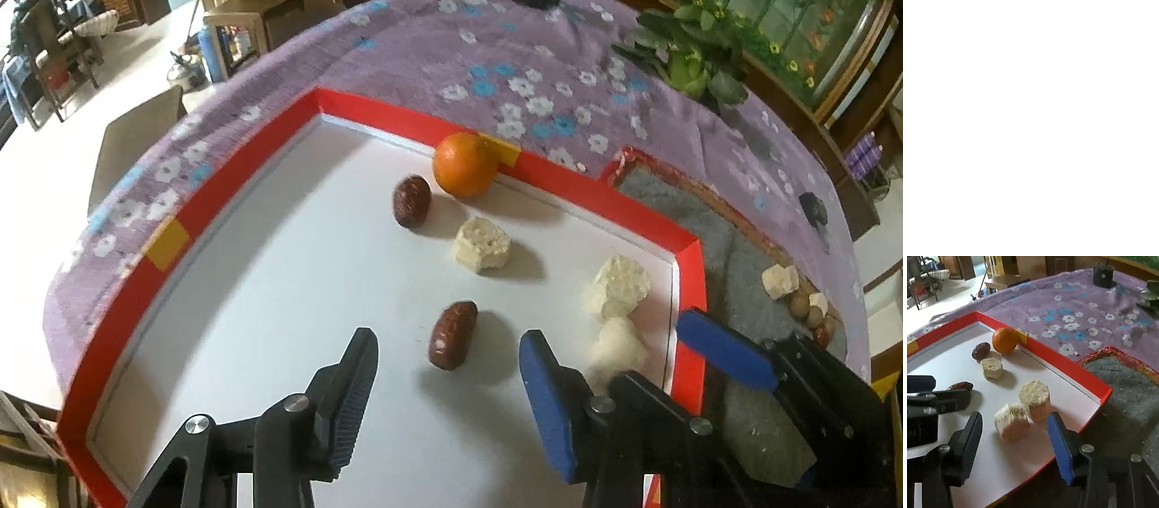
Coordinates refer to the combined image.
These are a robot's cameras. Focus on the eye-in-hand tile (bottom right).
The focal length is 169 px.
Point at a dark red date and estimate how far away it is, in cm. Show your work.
Position in the image: (981, 350)
Edge pixels: (975, 360), (988, 342)
Apparent size = sqrt((988 - 975)**2 + (360 - 342)**2) = 22 px
Actual size ~ 2.9 cm
Distance = focal length * actual size / apparent size = 169 * 2.9 / 22 = 22.3 cm
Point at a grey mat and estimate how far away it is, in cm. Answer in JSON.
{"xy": [1136, 398], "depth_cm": 15.1}
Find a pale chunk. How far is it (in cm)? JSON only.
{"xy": [1012, 424], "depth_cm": 12.5}
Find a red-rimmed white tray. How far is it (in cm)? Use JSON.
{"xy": [1068, 365], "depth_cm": 17.0}
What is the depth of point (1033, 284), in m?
0.392
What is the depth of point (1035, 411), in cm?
13.9
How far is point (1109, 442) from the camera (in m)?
0.128
